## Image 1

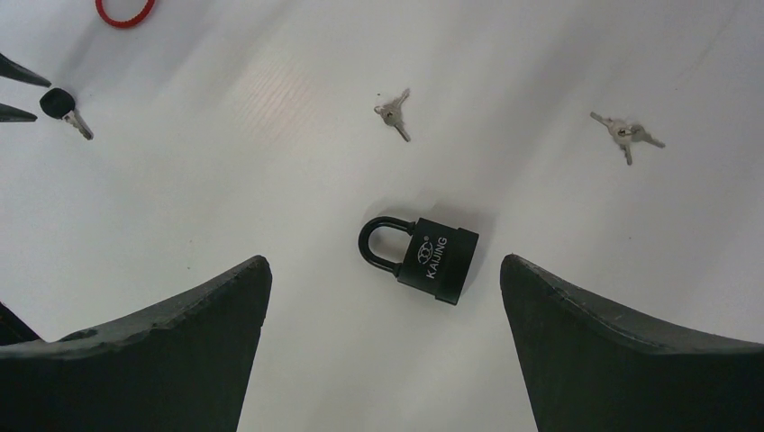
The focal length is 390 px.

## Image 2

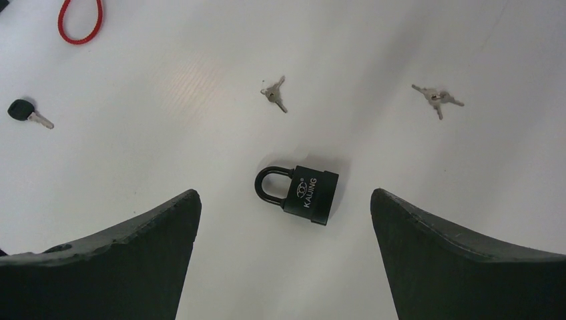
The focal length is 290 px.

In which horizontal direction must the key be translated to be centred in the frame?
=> right
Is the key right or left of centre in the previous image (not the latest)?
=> left
